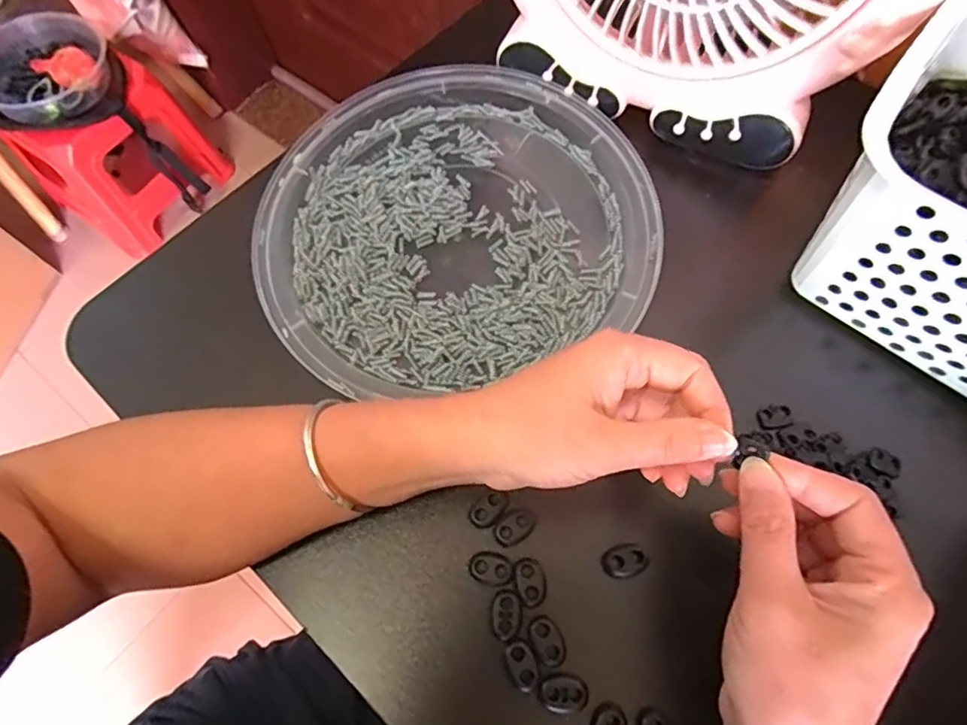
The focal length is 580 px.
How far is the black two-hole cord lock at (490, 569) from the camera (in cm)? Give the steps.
Edges: (467, 569), (512, 569)
Actual size ≈ 2.3 cm
Size in pixels = 512 - 467 = 45 px
Distance from the camera = focal length * actual size / size in pixels = 580 * 2.3 / 45 = 29.6 cm
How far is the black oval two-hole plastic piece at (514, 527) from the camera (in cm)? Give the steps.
Edges: (531, 510), (498, 543)
Actual size ≈ 2.4 cm
Size in pixels = sqrt((531 - 498)^2 + (543 - 510)^2) = 47 px
Distance from the camera = focal length * actual size / size in pixels = 580 * 2.4 / 47 = 29.6 cm
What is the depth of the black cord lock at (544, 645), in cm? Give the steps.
Edges: (536, 617), (559, 665)
Actual size ≈ 2.6 cm
Size in pixels = sqrt((559 - 536)^2 + (665 - 617)^2) = 53 px
Distance from the camera = focal length * actual size / size in pixels = 580 * 2.6 / 53 = 28.5 cm
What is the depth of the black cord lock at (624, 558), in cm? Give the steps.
Edges: (600, 560), (649, 560)
Actual size ≈ 2.5 cm
Size in pixels = 649 - 600 = 49 px
Distance from the camera = focal length * actual size / size in pixels = 580 * 2.5 / 49 = 29.6 cm
